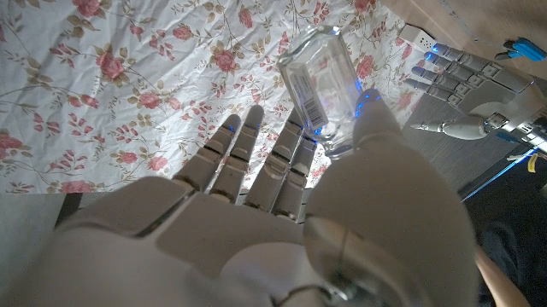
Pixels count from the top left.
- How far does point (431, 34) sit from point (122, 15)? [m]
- around 0.979 meters
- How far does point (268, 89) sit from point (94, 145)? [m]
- around 0.566 meters
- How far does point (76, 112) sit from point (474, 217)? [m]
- around 2.432 meters
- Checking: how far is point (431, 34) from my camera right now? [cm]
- around 71.5 centimeters
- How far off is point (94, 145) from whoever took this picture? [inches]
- around 22.8 inches
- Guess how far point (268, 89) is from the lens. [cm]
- around 66.5 centimeters
